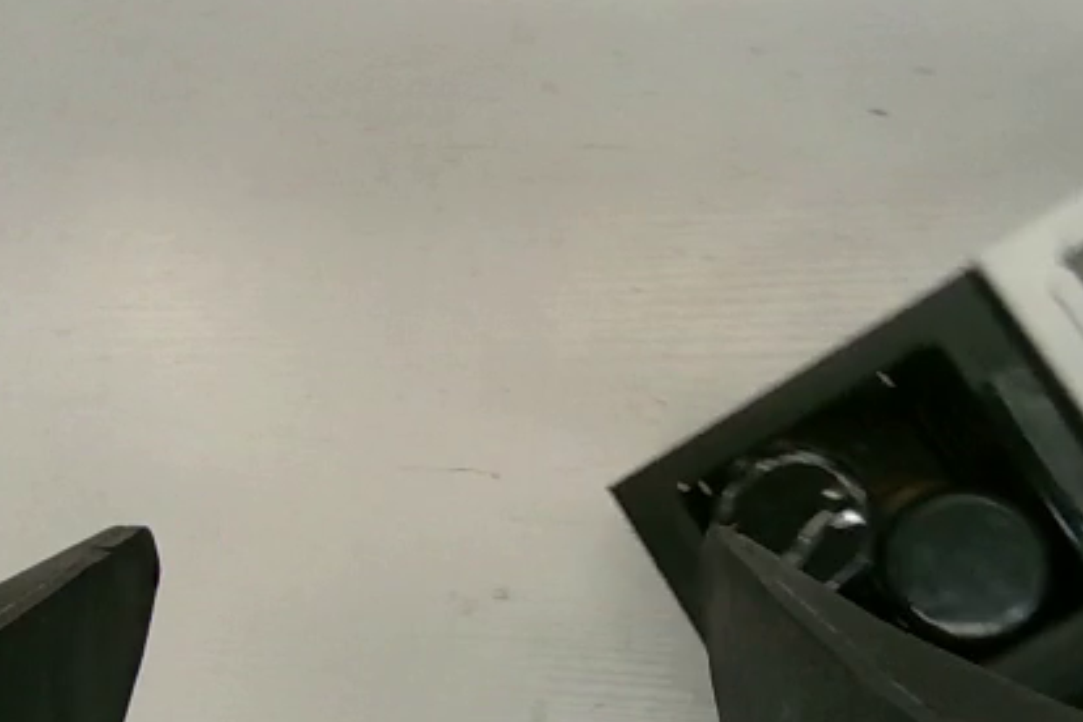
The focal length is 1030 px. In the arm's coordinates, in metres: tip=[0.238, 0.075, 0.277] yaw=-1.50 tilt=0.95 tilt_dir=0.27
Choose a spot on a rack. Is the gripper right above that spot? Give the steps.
Rack: pixel (1013, 341)
Where the gripper would land: (633, 497)
Gap right in the picture ≈ 0.108 m
Gap up in the picture ≈ 0.042 m
Picture right, in the arm's axes = (cos(yaw), sin(yaw)) = (cos(-1.50), sin(-1.50)) = (0.071, -0.997)
Picture up, in the arm's axes = (-sin(yaw), cos(yaw)) = (0.997, 0.071)
Move = gap right · picture right + gap up · picture up = 0.108 · (0.071, -0.997) + 0.042 · (0.997, 0.071) = (0.050, -0.105) m
New position = tip + move = (0.238, 0.075) + (0.050, -0.105) = (0.288, -0.030) m
Length of the move = √(0.050² + (-0.105)²) = 0.116 m
Lined up (within 0.02 m)? 0.116 ≥ 0.02, so no
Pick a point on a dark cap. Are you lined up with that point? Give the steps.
Dark cap: pixel (966, 566)
Where the gripper would land: (633, 497)
Gap right in the picture ≈ 0.097 m
Gap up in the picture ≈ -0.013 m
Picture right, in the arm's axes = (cos(yaw), sin(yaw)) = (cos(-1.50), sin(-1.50)) = (0.071, -0.997)
Picture up, in the arm's axes = (-sin(yaw), cos(yaw)) = (0.997, 0.071)
Move = gap right · picture right + gap up · picture up = 0.097 · (0.071, -0.997) + (-0.013) · (0.997, 0.071) = (-0.006, -0.098) m
New position = tip + move = (0.238, 0.075) + (-0.006, -0.098) = (0.232, -0.023) m
Length of the move = √((-0.006)² + (-0.098)²) = 0.098 m
Lined up (within 0.02 m)? 0.098 ≥ 0.02, so no
